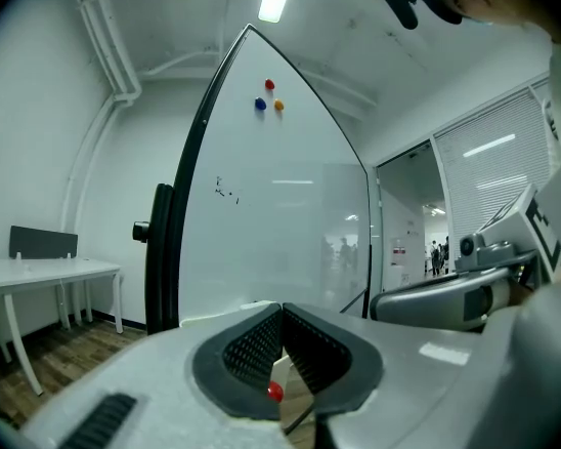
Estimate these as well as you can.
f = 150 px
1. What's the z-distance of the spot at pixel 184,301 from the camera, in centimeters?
16.4cm
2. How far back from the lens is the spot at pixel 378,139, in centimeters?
192.4cm
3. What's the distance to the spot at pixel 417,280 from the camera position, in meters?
2.194m
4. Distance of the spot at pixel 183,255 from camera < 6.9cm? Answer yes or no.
no
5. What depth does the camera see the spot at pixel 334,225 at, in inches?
20.8in
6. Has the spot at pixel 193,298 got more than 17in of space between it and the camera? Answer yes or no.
no
